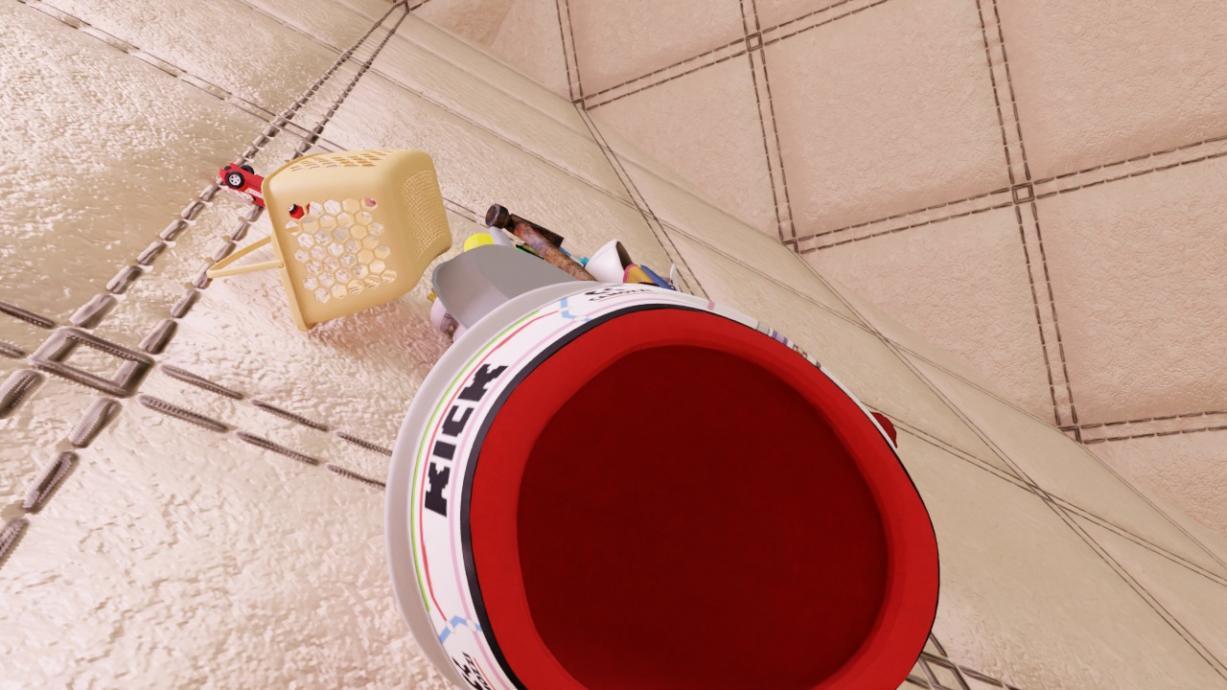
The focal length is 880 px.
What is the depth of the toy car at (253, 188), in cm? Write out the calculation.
Edges: (221, 168), (303, 216)
True span ~ 9.6 cm
Apparent span = sqrt((303 - 221)**2 + (216 - 168)**2) = 95 px
Distance from the camera = focal length * true span / apparent span = 880 * 9.6 / 95 = 88.9 cm
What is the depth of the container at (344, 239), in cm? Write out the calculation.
Edges: (207, 274), (441, 194)
True span ~ 21.4 cm
Apparent span = sqrt((441 - 207)**2 + (274 - 194)**2) = 247 px
Distance from the camera = focal length * true span / apparent span = 880 * 21.4 / 247 = 76.2 cm
